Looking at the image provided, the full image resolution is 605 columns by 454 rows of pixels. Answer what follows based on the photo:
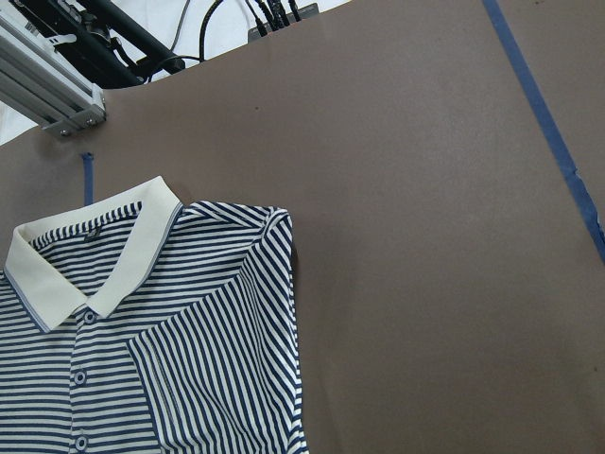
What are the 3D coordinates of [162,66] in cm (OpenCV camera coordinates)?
(-18.1, -20.3, 55.8)

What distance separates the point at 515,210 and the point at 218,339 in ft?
0.79

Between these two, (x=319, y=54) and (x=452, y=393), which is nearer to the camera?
(x=452, y=393)

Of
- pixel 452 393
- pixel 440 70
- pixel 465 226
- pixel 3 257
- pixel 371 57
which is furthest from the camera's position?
pixel 3 257

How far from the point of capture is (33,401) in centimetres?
37.6

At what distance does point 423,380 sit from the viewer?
290mm

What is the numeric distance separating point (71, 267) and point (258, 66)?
25.8 cm

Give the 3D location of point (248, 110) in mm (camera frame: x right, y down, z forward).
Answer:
(-52, -107, 407)

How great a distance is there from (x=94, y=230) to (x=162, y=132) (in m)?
0.11

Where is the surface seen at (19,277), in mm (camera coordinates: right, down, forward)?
(-265, 48, 406)

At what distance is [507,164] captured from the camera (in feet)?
1.04

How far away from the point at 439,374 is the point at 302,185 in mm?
177

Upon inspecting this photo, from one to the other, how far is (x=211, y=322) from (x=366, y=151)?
0.609ft

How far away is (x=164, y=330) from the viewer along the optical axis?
1.175 feet

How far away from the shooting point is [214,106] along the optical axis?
1.381 feet

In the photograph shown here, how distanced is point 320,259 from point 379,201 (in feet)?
0.21

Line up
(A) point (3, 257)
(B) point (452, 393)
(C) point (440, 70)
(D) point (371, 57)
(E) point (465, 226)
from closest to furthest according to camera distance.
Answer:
(B) point (452, 393), (E) point (465, 226), (C) point (440, 70), (D) point (371, 57), (A) point (3, 257)

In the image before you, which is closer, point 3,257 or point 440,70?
point 440,70

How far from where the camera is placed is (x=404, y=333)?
303mm

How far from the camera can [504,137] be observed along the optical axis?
32.5 cm

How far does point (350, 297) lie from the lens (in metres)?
0.32

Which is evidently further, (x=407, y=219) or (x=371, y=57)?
(x=371, y=57)

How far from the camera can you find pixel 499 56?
347 mm
